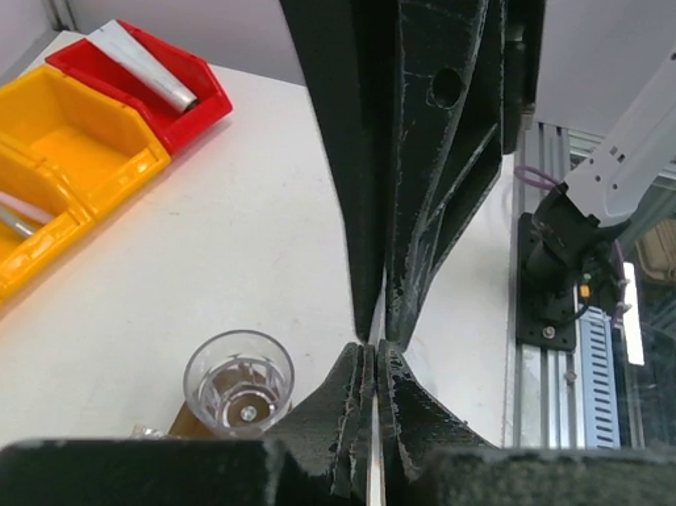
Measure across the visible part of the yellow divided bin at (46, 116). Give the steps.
True size ~ 18.4 cm
Opposite edges: (7, 85), (143, 183)
Size in the image = sqrt((143 - 7)**2 + (183 - 85)**2) = 168 px
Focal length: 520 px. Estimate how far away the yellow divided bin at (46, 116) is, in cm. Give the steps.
Distance = focal length * true size / size in the image = 520 * 18.4 / 168 = 57.0 cm
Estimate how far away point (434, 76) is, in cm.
12.5
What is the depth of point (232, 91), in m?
0.744
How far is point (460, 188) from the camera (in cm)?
17.6
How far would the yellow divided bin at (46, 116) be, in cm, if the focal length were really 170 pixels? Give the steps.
Distance = focal length * true size / size in the image = 170 * 18.4 / 168 = 18.6 cm
